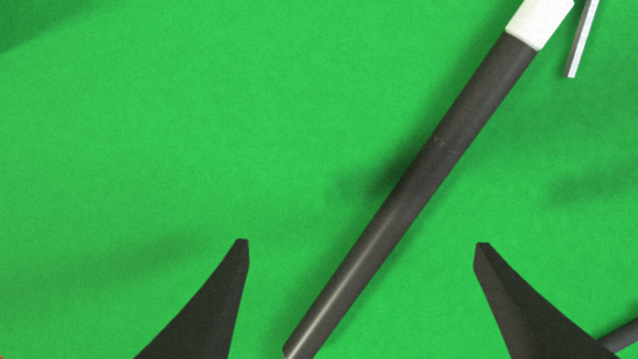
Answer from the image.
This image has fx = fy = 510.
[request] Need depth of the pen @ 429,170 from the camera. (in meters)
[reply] 0.137 m.
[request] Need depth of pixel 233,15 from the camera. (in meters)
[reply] 0.133 m.
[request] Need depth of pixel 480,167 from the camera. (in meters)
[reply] 0.147 m.
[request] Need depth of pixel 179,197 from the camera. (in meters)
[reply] 0.153 m.
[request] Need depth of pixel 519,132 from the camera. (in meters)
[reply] 0.143 m.
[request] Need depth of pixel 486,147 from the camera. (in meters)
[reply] 0.145 m.
